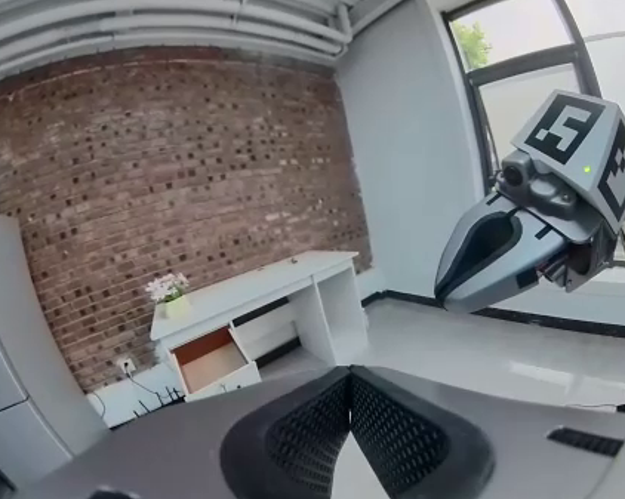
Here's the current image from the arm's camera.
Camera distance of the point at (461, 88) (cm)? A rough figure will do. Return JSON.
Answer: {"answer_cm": 128}
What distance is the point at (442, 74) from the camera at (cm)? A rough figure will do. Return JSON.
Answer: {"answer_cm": 129}
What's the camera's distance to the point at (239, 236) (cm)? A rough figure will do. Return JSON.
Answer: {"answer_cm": 169}
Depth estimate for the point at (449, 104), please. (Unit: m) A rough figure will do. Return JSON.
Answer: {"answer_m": 1.34}
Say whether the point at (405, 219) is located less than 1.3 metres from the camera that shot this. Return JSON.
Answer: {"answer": false}
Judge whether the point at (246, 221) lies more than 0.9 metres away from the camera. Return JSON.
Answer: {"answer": true}
